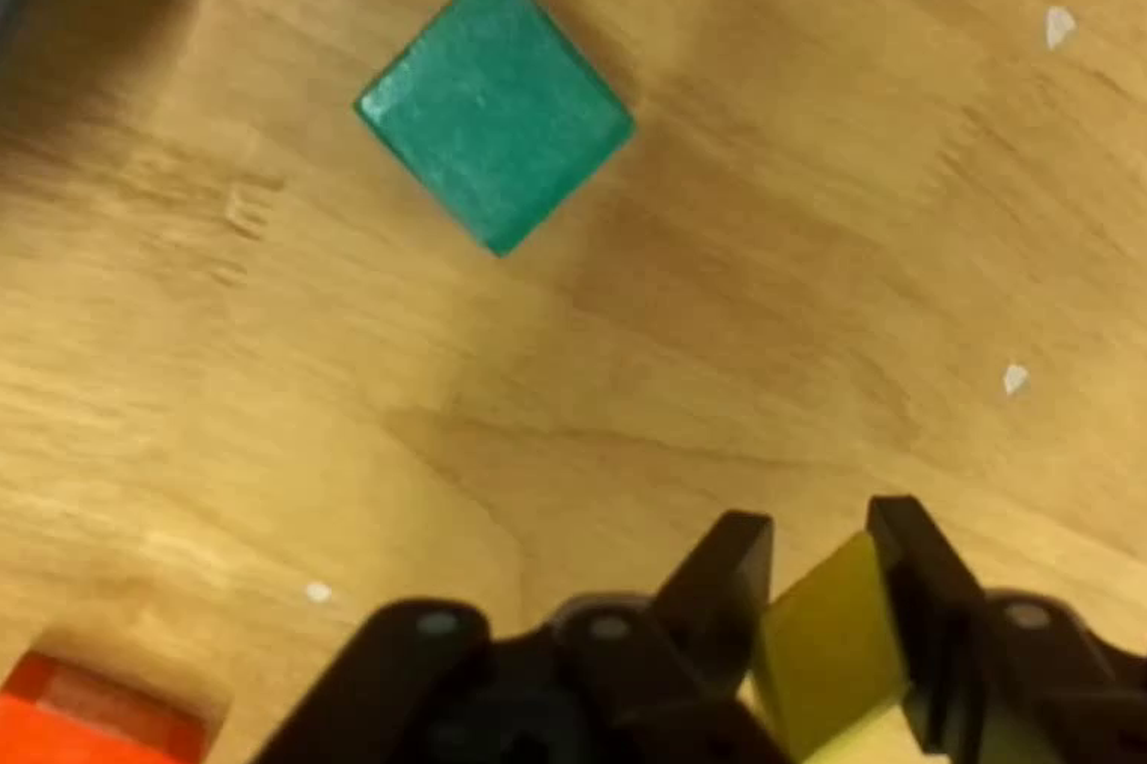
Moving the flat-faced yellow block at x=835, y=665 toward the green cube at x=496, y=107: up or down, as seen in the picture?
[a] down
[b] up
Answer:
[b] up
Pick the green cube at x=496, y=107 as your reference: is the flat-faced yellow block at x=835, y=665 to the left or to the right in the frame?
[a] left
[b] right
Answer:
[b] right
is the green cube at x=496, y=107 less than 2 centimeters across
[a] Yes
[b] No
Answer:
[b] No
